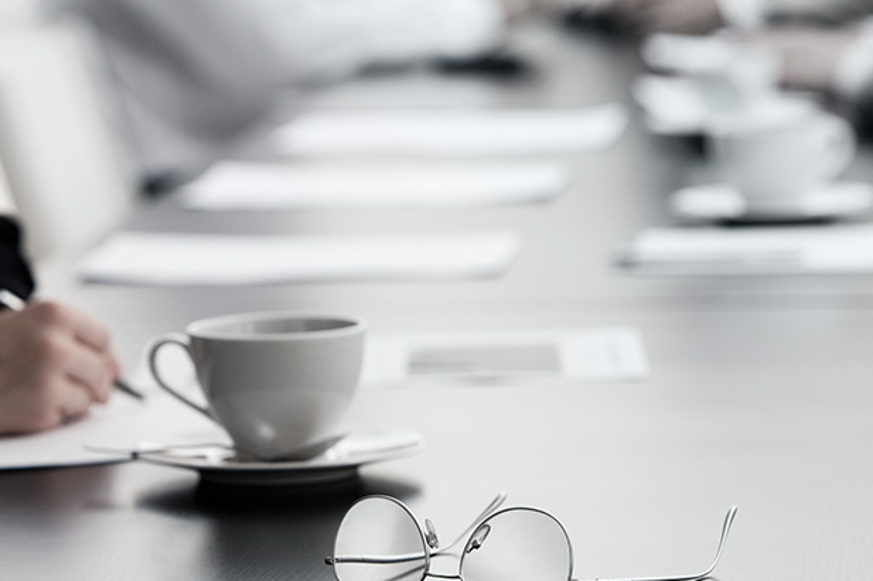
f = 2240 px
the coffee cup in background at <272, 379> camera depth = 106.1 cm
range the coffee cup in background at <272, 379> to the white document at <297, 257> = 64.1 cm
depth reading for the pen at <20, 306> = 129.5 cm
